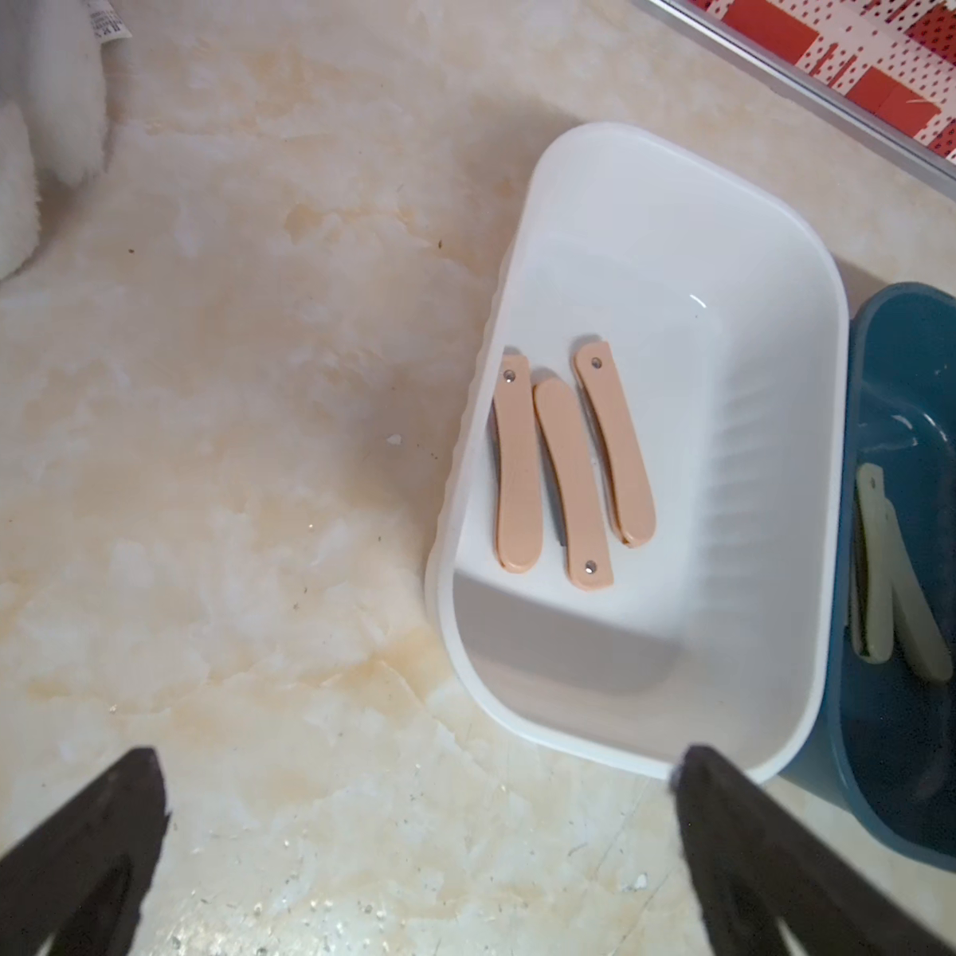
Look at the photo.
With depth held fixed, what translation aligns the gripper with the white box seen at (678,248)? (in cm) 13.8 centimetres right, then 5.9 centimetres up.
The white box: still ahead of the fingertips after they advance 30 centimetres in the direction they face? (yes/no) No.
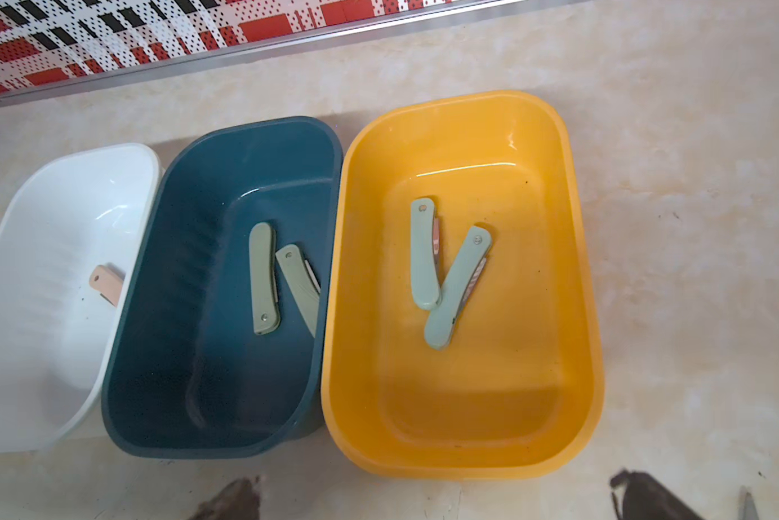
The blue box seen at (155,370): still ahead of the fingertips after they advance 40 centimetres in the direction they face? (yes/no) No.
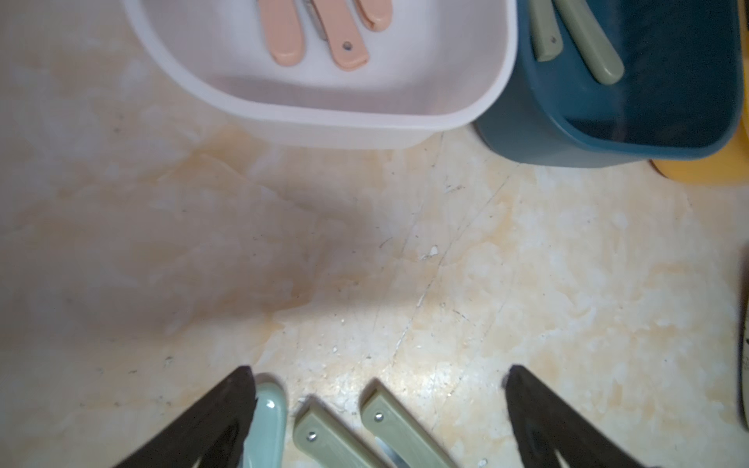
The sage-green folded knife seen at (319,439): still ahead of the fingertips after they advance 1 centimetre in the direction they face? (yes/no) Yes.
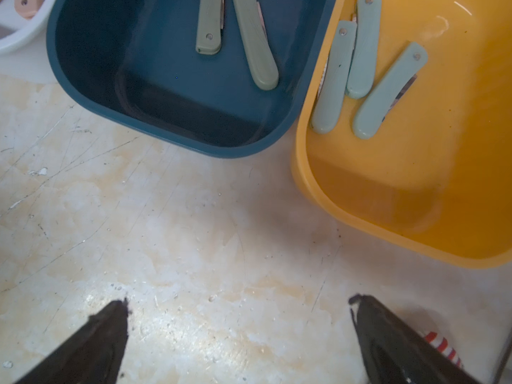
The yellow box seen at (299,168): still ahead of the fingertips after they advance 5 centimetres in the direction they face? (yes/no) Yes.
